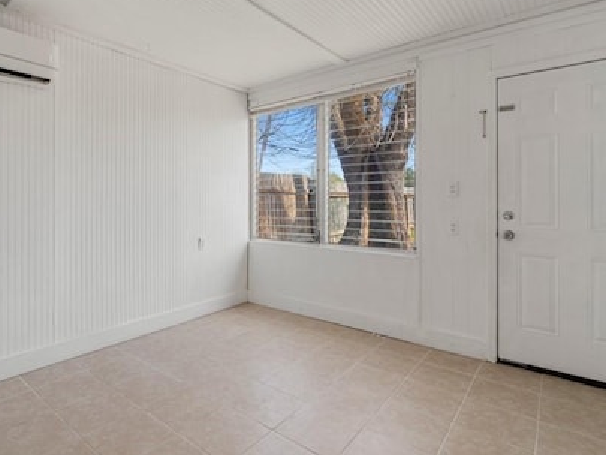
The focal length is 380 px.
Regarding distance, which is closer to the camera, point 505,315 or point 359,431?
point 359,431

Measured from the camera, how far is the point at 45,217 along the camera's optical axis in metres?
2.58

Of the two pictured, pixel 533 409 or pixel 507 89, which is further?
pixel 507 89

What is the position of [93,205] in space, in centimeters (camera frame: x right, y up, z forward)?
(-172, 18, 289)

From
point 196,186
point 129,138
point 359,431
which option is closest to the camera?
point 359,431

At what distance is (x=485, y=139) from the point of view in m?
3.07

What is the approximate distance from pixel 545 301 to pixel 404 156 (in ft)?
4.87

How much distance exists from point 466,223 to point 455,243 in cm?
18

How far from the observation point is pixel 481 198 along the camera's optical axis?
10.3 ft

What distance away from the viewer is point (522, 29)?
2.90 meters

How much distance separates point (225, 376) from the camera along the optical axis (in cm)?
267

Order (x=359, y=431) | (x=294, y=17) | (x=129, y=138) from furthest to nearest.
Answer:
1. (x=129, y=138)
2. (x=294, y=17)
3. (x=359, y=431)

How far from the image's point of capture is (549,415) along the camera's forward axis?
8.07ft

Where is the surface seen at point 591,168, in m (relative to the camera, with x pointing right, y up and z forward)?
(1.84, 0.40, 2.78)

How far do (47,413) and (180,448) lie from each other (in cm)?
88

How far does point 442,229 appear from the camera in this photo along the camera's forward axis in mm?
3308

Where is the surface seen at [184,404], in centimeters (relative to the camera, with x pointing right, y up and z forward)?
(-72, -105, 228)

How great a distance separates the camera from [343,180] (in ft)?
13.0

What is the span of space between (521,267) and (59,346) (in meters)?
3.46

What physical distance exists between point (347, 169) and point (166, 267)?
2031 millimetres

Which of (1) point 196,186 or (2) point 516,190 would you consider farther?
(1) point 196,186

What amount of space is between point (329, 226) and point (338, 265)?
1.47 ft

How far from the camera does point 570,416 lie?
2459mm
